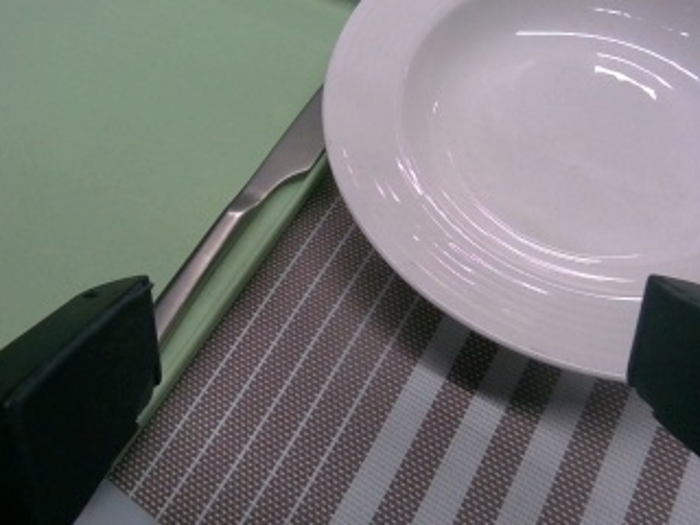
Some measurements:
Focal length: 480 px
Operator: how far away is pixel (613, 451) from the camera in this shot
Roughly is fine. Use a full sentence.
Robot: Measured from the camera, pixel (613, 451) is 0.16 m away.
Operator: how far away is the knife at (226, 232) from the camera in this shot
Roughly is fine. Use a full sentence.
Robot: Measured from the camera, the knife at (226, 232) is 0.20 m away.
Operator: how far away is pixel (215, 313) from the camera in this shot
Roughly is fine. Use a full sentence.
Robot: Measured from the camera, pixel (215, 313) is 0.18 m away.
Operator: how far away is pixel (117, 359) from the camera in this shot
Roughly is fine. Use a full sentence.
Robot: Measured from the camera, pixel (117, 359) is 0.07 m away.
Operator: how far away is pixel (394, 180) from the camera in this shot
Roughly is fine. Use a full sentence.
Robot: Measured from the camera, pixel (394, 180) is 0.18 m away.
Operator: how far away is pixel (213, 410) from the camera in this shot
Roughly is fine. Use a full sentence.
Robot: Measured from the camera, pixel (213, 410) is 0.17 m away.
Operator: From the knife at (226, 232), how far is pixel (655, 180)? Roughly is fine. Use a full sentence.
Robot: Measured in 3D, the distance from the knife at (226, 232) to pixel (655, 180) is 0.18 m.
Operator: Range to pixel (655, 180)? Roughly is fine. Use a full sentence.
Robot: Pixel (655, 180) has a depth from the camera of 0.19 m.
